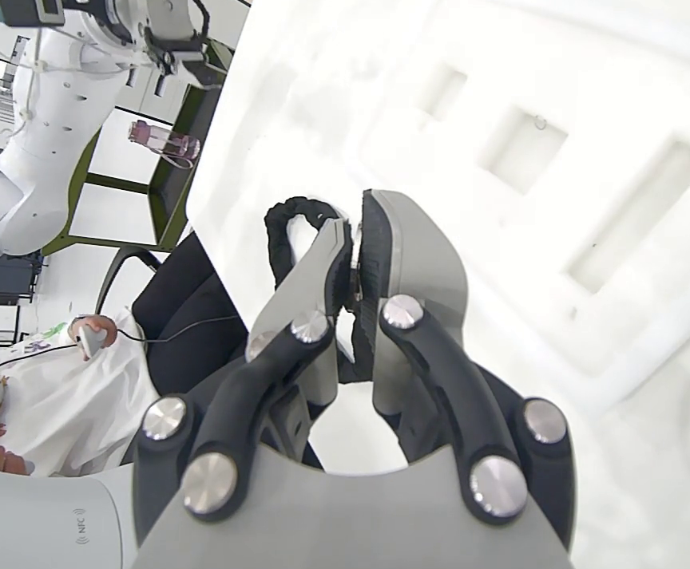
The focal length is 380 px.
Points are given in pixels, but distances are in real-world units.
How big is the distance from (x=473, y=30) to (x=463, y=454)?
0.312 m

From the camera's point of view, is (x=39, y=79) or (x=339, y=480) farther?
(x=39, y=79)

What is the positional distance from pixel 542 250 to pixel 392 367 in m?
0.188

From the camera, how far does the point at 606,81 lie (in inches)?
7.82

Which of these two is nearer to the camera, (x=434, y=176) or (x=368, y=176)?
(x=434, y=176)

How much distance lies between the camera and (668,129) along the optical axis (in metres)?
0.178

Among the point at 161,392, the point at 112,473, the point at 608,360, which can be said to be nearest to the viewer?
the point at 608,360

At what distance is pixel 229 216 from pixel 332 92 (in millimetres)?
303

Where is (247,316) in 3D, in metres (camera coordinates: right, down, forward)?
(-0.148, 0.048, 0.598)

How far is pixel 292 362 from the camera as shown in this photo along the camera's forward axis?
8.4cm

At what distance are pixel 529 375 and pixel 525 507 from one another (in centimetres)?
24.7

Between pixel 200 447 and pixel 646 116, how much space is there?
0.835 ft

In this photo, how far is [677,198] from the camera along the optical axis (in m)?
0.179

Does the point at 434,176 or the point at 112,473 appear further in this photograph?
the point at 112,473

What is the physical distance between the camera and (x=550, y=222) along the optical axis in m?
0.231

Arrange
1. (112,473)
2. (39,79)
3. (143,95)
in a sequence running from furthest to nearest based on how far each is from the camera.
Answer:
(143,95)
(112,473)
(39,79)

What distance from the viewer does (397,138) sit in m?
0.327

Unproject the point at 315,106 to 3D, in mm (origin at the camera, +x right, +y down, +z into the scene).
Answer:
(-44, -233, 480)

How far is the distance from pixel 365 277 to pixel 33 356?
1.139 m

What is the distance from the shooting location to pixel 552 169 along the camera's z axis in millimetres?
229

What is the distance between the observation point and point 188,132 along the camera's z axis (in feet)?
4.455

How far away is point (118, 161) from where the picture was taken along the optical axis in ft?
8.928

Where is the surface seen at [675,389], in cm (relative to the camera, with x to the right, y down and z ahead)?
(19.0, 6.3, 21.0)
